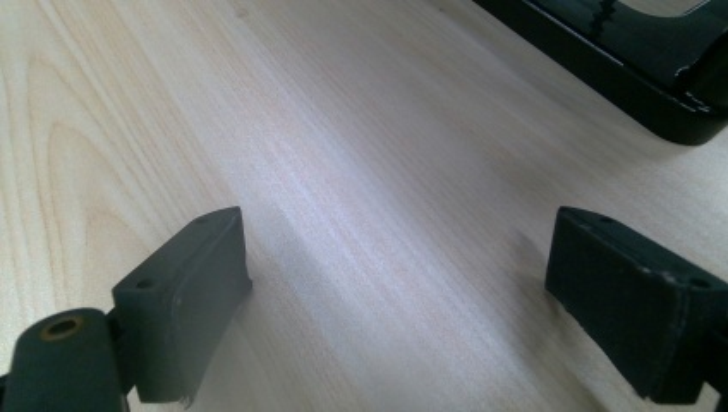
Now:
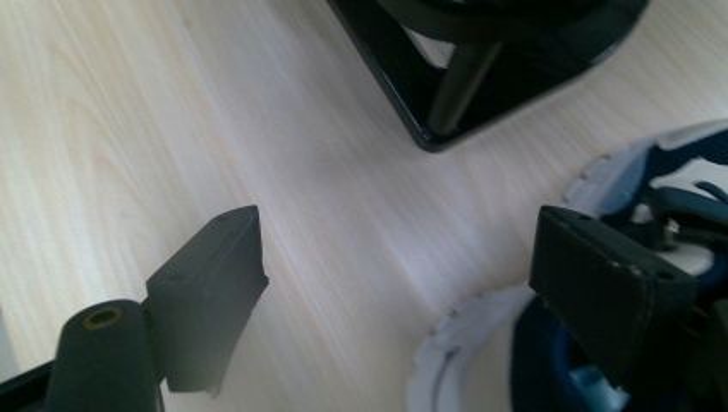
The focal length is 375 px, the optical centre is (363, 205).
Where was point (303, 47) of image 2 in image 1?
[422, 25]
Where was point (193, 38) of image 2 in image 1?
[253, 29]
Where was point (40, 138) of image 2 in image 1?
out of view
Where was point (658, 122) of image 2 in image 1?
out of view
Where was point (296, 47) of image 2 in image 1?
[411, 26]
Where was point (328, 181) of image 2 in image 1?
[531, 208]
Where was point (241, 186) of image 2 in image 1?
[368, 233]
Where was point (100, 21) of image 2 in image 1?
[113, 22]
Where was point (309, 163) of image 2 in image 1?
[486, 183]
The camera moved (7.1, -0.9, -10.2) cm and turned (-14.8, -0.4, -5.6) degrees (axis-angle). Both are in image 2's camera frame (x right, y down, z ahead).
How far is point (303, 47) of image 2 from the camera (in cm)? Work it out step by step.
Match in image 1: (422, 25)
Lens distortion: small
Without the rotation = (422, 25) rotated by (14.8, 0.4, 5.6) degrees = (461, -106)
Parallax in x = 461 - 303 = 158 px
Pixels from centre = 461 - 363 = 98 px
Depth = (focal length * move right - pixels from centre * move ahead) / parallax = (375 * 7.1 - 98 * (-10.2)) / 158 = (2662.5 - (-999.6)) / 158 = 3662.1 / 158 = 23.2 cm
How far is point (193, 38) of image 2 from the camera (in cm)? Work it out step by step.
Match in image 1: (253, 29)
Lens distortion: small
Without the rotation = (253, 29) rotated by (14.8, 0.4, 5.6) degrees = (262, -121)
Parallax in y = -121 - 38 = -159 px
Pixels from centre = -121 - 205 = -326 px
Depth = (focal length * move down - pixels from centre * move ahead) / parallax = (375 * (-0.9) - (-326) * (-10.2)) / (-159) = (-337.5 - 3325.2) / (-159) = -3662.7 / (-159) = 23.0 cm
